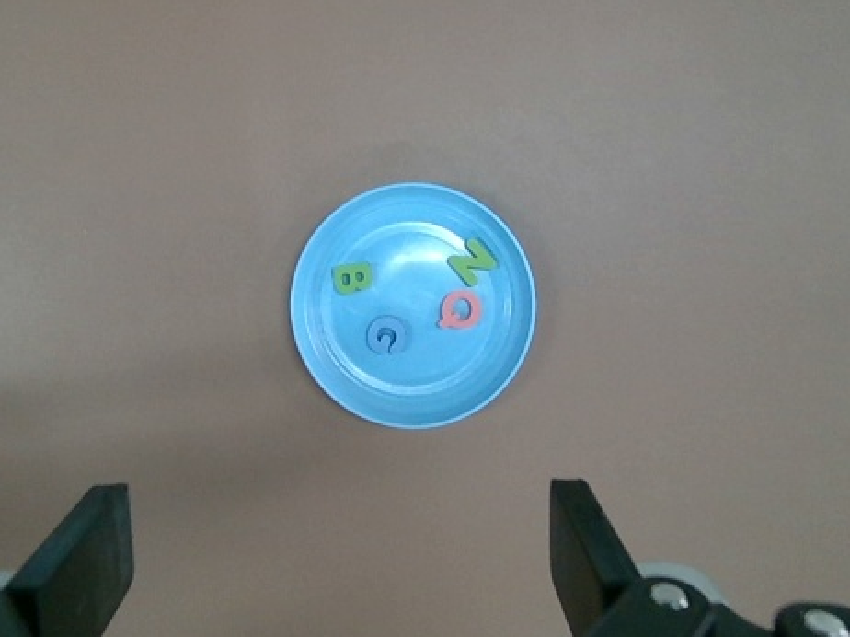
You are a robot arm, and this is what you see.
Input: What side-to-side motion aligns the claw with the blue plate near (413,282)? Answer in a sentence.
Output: The TCP must translate sideways to align with the blue plate near (413,282), by 3.7 cm to the right.
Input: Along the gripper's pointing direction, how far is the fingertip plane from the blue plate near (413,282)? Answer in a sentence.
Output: Projected onto the approach axis, the distance from the fingertips to the blue plate near (413,282) comes to 43.1 cm.
